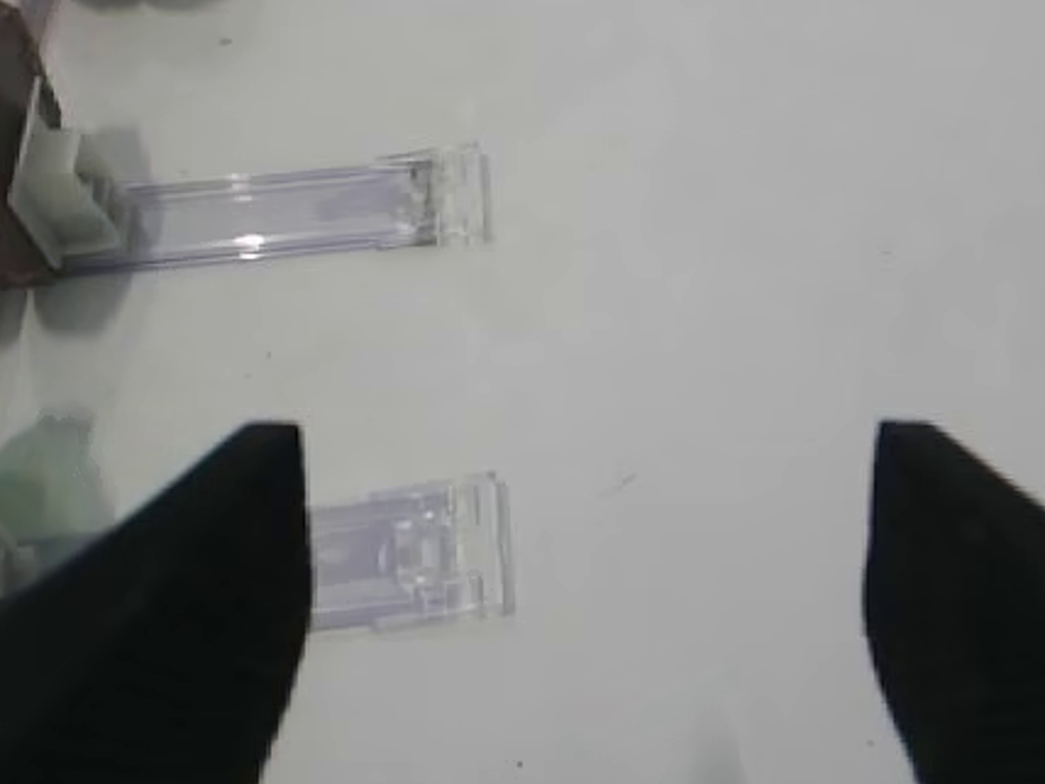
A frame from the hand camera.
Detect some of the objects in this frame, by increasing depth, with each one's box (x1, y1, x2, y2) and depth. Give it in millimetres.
1. clear plastic rail: [310, 474, 515, 630]; 332 mm
2. clear plastic rail: [61, 144, 488, 276]; 406 mm

